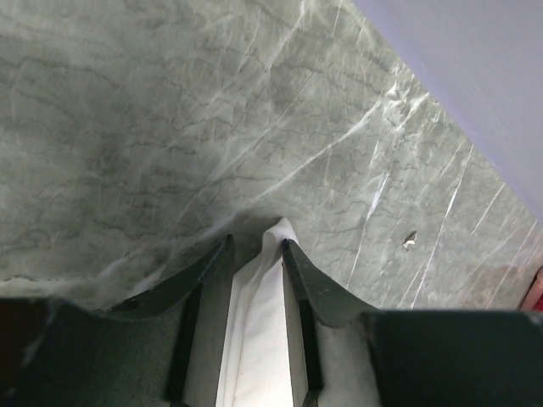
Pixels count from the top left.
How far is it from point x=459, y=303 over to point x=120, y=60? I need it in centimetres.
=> around 37.2 centimetres
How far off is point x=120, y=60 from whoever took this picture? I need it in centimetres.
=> around 10.8 centimetres
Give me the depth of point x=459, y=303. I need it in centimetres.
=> around 34.3 centimetres
